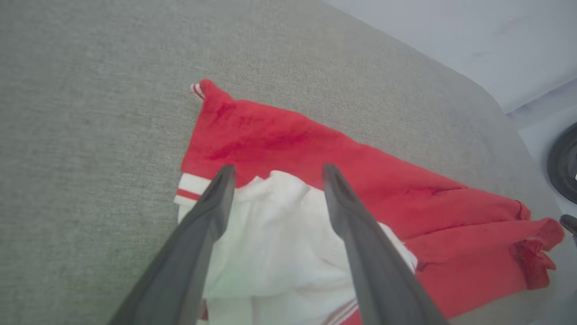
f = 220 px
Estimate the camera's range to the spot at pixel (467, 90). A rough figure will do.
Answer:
45 cm.
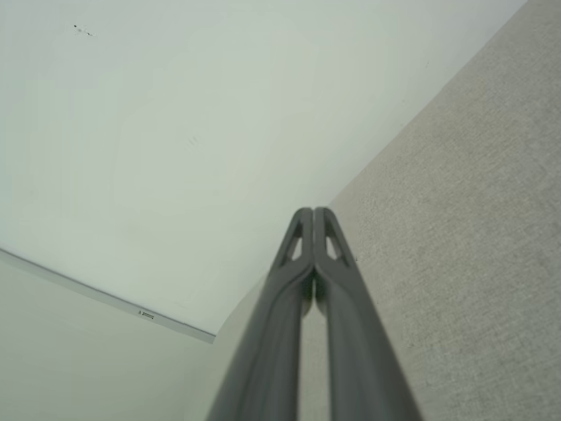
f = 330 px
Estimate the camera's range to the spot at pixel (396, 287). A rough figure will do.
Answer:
26 cm.
